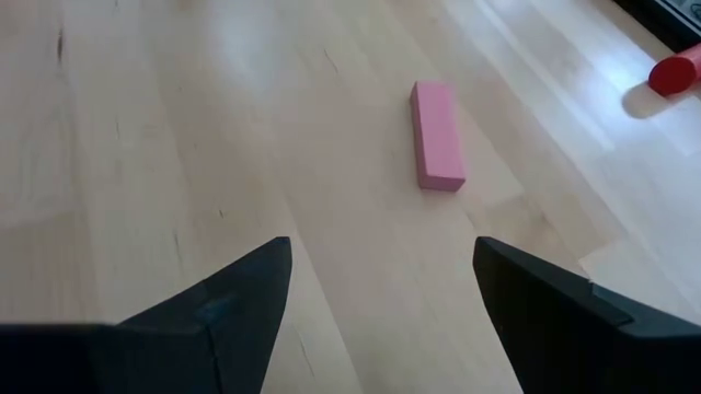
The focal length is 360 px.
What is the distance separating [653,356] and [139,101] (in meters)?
0.247

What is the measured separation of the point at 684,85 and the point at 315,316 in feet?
1.105

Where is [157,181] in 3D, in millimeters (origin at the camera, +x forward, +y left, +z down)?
(188, 103, -9)

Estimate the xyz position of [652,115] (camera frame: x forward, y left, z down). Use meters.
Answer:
(0.278, -0.237, -0.065)

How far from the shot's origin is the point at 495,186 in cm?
22.0

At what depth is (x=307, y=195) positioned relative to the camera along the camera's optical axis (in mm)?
197

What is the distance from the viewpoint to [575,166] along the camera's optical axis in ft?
0.783

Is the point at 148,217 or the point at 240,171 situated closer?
the point at 148,217

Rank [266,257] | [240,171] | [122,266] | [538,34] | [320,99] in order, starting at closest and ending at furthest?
[266,257] < [122,266] < [240,171] < [320,99] < [538,34]

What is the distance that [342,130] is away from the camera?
0.223m

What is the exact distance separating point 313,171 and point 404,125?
0.071 m

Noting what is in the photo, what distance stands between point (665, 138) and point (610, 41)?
112 mm

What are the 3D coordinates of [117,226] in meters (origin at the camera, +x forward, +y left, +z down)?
(0.173, 0.114, 0.014)

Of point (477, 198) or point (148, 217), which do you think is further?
point (477, 198)

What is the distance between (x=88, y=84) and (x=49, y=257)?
110 millimetres

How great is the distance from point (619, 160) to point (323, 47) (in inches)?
8.83

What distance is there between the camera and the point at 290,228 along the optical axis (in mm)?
186

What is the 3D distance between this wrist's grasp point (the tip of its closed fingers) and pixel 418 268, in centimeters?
8.3

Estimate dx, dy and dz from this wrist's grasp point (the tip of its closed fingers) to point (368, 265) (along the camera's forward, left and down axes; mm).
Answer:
(73, 2, 16)

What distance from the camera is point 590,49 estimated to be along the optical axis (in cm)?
31.0

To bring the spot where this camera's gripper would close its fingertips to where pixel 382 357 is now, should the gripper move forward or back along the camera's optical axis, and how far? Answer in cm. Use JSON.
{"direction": "forward", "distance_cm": 5.3}

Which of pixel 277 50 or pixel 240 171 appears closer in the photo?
pixel 240 171

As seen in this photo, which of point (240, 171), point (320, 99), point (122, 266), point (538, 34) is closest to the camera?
point (122, 266)

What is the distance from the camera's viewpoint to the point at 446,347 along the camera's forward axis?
168mm

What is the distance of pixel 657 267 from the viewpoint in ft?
0.685

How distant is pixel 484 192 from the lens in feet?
0.710

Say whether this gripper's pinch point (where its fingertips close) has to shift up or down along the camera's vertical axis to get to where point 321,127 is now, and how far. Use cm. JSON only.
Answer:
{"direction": "up", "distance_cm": 6.2}
